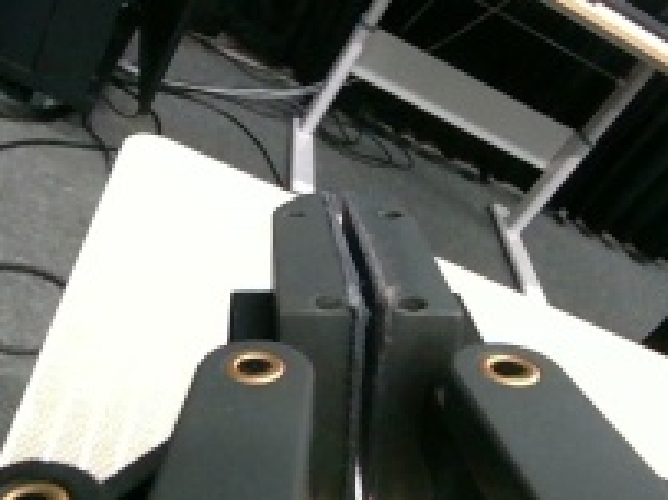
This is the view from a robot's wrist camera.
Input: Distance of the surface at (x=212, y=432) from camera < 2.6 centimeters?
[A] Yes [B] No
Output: [B]
